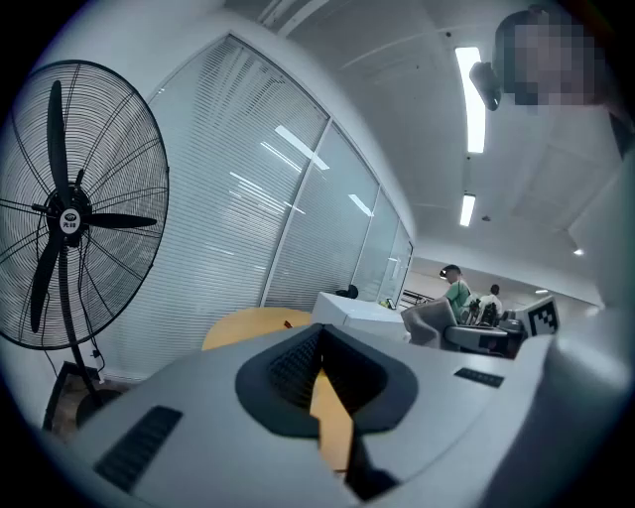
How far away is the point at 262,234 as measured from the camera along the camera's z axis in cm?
91.6

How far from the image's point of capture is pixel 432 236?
342.9 centimetres

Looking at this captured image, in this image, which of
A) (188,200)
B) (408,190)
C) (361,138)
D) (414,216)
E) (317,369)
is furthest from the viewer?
(414,216)

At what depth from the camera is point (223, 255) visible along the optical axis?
773mm

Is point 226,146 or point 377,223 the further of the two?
point 377,223

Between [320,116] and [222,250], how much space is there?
129.0cm

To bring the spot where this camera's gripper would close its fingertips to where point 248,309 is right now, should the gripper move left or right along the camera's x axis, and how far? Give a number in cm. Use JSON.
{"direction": "left", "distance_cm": 42.1}

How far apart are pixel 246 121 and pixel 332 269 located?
1.345 meters

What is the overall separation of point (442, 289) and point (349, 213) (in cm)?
439.9

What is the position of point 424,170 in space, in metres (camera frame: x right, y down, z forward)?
(1.648, -1.309, 1.871)

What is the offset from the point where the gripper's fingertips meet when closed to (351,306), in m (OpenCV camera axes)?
(0.143, 0.185, 0.541)

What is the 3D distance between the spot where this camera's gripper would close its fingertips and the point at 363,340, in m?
0.033

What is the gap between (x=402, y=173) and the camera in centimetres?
211.3

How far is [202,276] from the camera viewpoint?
2.318ft

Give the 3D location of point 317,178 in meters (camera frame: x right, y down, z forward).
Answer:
(-0.011, -0.601, 1.109)

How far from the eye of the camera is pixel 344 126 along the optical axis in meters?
1.175

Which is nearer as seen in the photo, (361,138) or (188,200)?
(188,200)

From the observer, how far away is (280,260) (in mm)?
1037

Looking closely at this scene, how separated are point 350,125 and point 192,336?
2.185 m

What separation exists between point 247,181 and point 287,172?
11.36 inches

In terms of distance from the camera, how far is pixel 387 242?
225.5 cm

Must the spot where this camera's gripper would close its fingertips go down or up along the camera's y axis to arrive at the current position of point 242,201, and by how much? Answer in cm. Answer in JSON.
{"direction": "up", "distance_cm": 35.5}

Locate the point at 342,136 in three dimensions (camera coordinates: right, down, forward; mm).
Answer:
(232, -1122, 1204)

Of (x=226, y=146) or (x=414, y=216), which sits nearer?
(x=226, y=146)

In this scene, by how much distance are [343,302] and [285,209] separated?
0.707 metres

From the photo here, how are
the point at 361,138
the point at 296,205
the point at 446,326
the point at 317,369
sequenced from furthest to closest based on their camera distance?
the point at 361,138
the point at 296,205
the point at 446,326
the point at 317,369

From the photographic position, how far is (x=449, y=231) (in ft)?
10.088
